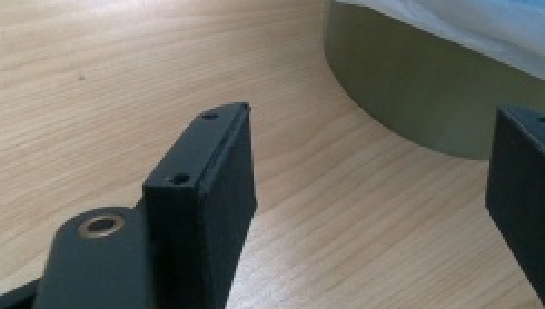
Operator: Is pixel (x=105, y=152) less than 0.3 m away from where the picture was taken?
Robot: yes
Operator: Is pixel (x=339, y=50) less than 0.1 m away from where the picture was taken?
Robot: no
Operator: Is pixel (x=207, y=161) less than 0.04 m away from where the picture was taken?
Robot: no
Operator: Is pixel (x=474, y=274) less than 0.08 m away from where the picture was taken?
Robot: no
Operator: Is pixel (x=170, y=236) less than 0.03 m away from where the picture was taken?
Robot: no
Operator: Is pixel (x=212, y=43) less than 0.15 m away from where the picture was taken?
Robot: no
